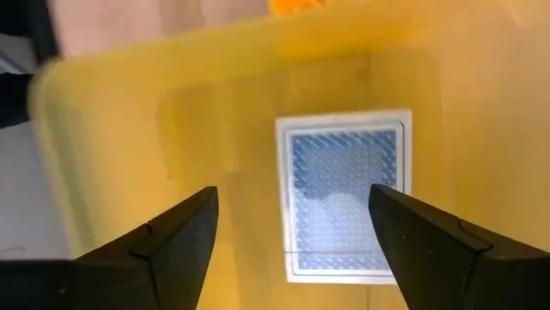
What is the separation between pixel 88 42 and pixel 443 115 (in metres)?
0.212

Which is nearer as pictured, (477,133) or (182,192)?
(477,133)

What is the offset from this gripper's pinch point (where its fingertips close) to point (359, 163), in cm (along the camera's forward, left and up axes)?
(2.9, -3.2, 1.4)

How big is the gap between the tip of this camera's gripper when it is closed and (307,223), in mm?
43

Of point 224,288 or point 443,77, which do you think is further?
point 224,288

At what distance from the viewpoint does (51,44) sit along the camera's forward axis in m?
0.176

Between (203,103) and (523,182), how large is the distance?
181 mm

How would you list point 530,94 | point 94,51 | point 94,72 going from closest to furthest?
point 94,72 → point 530,94 → point 94,51

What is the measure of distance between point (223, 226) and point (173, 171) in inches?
1.82

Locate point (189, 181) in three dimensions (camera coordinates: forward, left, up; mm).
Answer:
(176, 53, -17)

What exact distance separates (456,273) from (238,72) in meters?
0.135

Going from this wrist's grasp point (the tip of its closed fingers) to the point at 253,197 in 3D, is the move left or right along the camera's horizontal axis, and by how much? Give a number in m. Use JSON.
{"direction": "left", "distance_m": 0.023}

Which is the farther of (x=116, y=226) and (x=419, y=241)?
(x=116, y=226)

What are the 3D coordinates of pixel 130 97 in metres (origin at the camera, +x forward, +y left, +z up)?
(0.171, 0.088, 0.035)

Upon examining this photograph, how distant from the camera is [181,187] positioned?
177 mm

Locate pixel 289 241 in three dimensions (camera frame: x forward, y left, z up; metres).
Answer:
(0.151, -0.008, -0.047)

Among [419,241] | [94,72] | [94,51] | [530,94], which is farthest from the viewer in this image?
[94,51]

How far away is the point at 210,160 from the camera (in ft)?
0.563

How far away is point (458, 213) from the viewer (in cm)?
15.4

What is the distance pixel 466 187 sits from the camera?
15.2 cm

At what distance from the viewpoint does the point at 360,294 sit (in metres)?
0.168

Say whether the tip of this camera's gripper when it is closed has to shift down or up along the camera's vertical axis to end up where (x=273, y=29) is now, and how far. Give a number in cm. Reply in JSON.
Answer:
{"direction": "up", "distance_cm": 7.9}

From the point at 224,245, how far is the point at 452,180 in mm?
139

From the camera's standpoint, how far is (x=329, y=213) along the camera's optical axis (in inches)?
5.70

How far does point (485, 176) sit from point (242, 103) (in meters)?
0.139

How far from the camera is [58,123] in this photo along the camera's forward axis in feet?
0.356

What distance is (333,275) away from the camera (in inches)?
5.90
